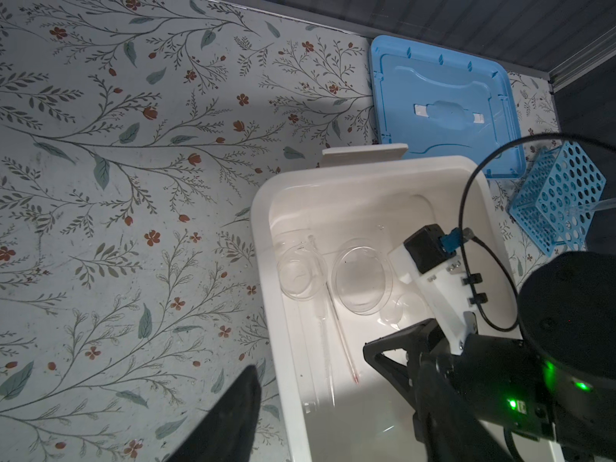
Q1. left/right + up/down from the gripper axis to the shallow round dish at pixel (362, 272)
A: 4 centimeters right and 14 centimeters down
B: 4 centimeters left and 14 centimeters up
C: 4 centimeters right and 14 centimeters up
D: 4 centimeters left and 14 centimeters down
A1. A

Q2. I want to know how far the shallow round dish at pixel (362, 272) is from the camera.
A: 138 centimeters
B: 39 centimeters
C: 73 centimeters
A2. B

